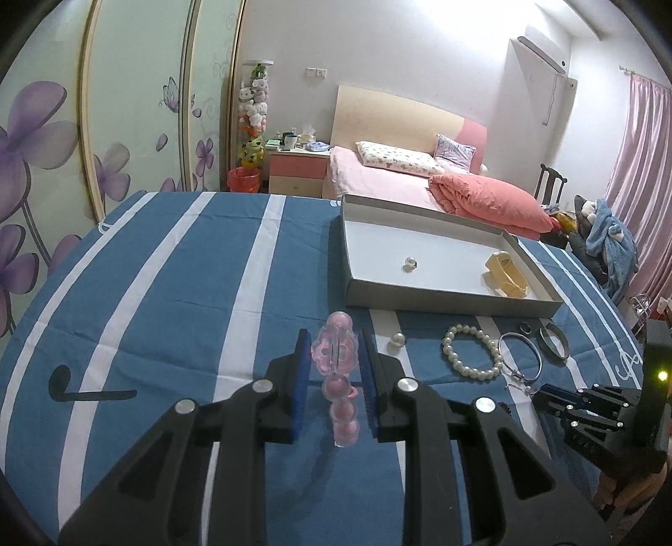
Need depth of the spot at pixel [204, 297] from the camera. 230mm.
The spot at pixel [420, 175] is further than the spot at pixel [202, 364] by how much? 1568mm.
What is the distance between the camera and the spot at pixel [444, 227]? 413mm.
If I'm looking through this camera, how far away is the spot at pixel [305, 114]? 1840mm.
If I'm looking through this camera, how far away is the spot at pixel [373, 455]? 144mm.
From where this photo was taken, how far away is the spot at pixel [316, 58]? 1534mm.
